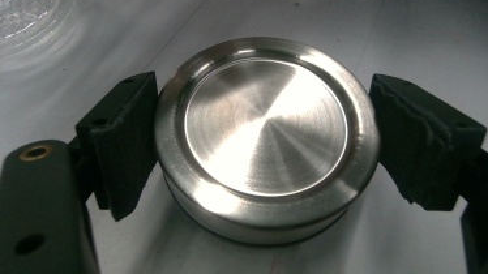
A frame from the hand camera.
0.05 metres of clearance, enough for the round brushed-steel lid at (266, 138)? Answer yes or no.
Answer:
no
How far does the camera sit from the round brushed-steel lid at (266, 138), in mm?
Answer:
84 millimetres
